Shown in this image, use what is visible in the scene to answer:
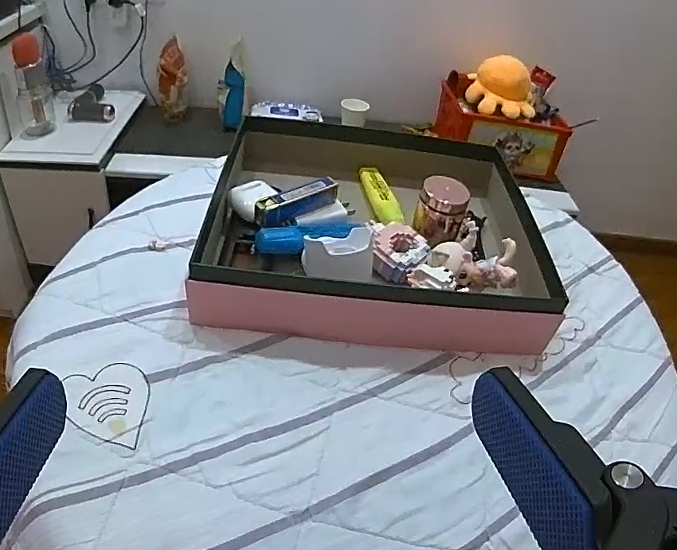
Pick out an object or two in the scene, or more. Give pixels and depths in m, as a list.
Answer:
- white tape dispenser [338,256]: 0.358 m
- white earbud case [251,199]: 0.414 m
- round table [277,543]: 0.246 m
- pink cylindrical tin [442,204]: 0.422 m
- yellow highlighter [381,193]: 0.479 m

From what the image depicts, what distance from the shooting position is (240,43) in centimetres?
111.0

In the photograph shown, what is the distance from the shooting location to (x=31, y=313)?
0.333 meters

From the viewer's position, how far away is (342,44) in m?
1.206

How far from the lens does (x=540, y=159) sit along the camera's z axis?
1.201m

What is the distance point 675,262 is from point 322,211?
198.2cm

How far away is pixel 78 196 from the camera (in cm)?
103.8

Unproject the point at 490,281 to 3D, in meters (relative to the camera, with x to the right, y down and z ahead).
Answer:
(0.123, 0.007, 0.386)

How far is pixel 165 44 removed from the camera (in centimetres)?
116.2

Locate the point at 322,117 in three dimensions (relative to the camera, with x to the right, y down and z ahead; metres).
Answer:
(-0.040, -0.440, 1.330)

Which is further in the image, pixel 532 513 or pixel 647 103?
pixel 647 103

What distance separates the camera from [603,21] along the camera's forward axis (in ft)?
3.779

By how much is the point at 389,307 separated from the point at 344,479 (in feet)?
0.404

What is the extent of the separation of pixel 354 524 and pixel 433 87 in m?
1.259

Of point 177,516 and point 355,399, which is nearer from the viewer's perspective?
point 177,516

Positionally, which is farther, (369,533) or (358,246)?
(358,246)

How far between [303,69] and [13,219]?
88.4cm

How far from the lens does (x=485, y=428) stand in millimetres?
107
